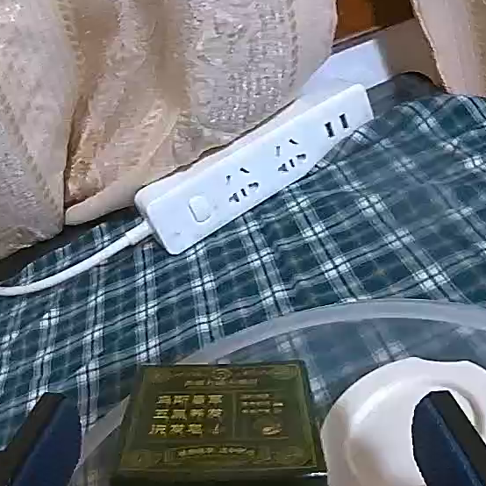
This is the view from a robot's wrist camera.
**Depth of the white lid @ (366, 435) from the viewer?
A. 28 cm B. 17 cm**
B. 17 cm

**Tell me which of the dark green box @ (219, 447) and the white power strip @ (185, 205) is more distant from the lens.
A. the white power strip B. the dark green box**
A. the white power strip

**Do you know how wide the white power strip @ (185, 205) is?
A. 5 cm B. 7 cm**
A. 5 cm

